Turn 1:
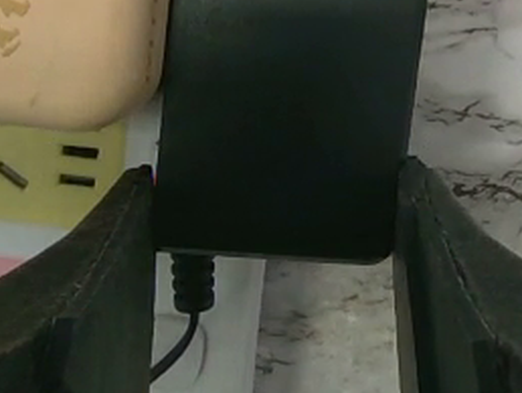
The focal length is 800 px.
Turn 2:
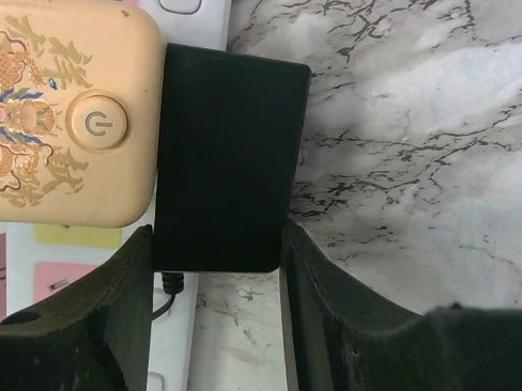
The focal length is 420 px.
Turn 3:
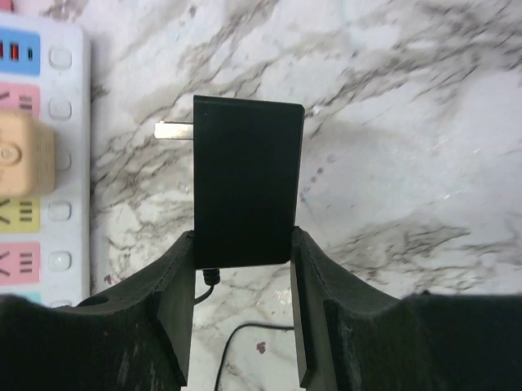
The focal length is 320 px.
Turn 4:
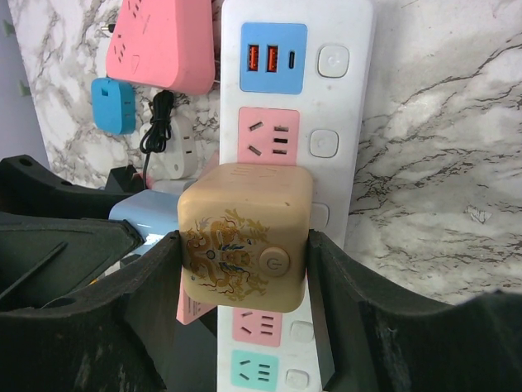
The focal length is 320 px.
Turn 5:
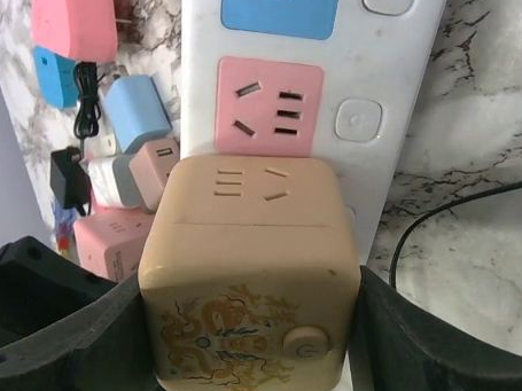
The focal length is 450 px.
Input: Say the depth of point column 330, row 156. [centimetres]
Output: 15.6
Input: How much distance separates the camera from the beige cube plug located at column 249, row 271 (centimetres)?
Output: 10.8
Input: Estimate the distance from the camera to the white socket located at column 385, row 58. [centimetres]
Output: 14.0
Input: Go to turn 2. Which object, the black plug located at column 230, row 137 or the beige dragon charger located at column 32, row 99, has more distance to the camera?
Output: black plug
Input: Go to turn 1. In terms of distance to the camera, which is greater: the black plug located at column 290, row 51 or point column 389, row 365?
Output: point column 389, row 365
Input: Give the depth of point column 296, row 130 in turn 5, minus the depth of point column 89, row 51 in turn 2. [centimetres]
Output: 4.7
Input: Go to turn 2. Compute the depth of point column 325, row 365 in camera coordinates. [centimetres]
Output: 7.6
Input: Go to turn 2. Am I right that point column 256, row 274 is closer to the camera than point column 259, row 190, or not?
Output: No.
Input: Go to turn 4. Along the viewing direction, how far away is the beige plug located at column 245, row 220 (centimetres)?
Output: 13.3
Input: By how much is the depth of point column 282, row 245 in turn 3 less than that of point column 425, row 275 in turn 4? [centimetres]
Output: 5.2
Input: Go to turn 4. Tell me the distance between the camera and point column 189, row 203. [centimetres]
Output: 13.6
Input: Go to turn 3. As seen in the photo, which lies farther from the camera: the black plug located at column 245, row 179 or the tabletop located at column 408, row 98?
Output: tabletop
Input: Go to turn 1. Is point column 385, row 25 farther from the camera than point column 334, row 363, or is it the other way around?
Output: point column 334, row 363
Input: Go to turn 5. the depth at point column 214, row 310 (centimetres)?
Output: 11.2
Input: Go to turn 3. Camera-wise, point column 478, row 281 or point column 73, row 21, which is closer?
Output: point column 478, row 281
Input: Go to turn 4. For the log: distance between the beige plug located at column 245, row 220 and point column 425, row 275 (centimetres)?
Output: 12.4
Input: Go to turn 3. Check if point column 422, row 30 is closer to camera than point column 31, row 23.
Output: Yes.
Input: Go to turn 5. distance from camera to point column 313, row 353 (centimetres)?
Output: 11.8
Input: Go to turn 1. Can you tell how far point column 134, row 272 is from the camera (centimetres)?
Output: 11.6
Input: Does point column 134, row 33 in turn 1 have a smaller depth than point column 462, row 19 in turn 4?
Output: Yes.
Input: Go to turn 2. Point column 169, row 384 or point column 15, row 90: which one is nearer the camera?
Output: point column 15, row 90
